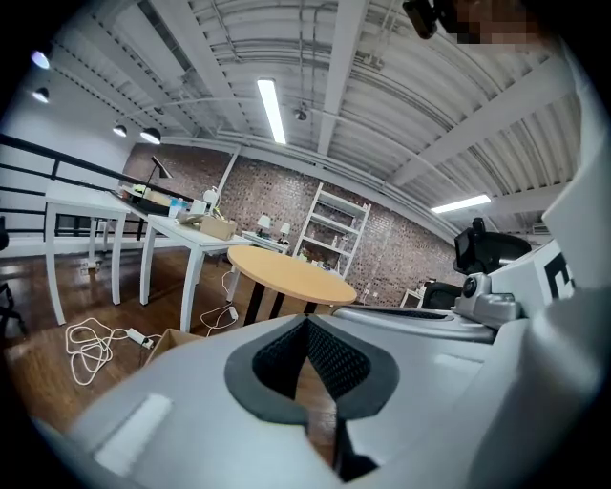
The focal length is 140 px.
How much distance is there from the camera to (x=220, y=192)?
2.901 metres

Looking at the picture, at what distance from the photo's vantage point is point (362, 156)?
98.86 inches

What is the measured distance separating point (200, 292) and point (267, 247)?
1.217 meters

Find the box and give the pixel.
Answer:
[170,341]

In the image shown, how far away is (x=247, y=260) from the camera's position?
818mm

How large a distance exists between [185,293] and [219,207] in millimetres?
2797

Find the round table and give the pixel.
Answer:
[292, 276]

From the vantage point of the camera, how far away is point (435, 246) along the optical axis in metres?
2.995

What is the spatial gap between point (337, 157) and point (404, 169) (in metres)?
1.426

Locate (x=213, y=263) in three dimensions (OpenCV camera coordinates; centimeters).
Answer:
(-163.6, 35.5, 234.8)

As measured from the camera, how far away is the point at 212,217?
954mm

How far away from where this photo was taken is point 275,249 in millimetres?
2322

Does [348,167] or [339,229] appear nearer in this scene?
[348,167]

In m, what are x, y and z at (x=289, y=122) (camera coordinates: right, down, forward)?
(-0.260, -2.292, 2.235)

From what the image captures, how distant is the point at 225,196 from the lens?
2.985 metres

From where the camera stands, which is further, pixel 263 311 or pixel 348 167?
pixel 348 167

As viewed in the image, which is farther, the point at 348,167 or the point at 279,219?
the point at 279,219

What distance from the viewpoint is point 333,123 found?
1.616 meters

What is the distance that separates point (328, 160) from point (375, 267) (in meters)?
2.503
